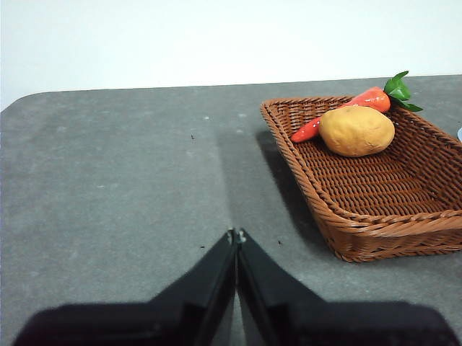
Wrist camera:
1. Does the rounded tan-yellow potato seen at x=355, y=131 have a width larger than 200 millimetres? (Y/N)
N
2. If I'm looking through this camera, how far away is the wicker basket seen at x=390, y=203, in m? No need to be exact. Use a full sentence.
From where the picture was taken, the wicker basket seen at x=390, y=203 is about 0.35 metres away.
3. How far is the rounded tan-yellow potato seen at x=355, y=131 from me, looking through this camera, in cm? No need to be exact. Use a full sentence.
The rounded tan-yellow potato seen at x=355, y=131 sits 40 centimetres from the camera.
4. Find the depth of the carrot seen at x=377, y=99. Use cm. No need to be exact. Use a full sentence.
The range from the camera to the carrot seen at x=377, y=99 is 45 centimetres.
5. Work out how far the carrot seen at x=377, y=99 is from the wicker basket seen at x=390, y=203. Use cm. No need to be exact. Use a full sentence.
From the carrot seen at x=377, y=99 to the wicker basket seen at x=390, y=203 it is 17 centimetres.
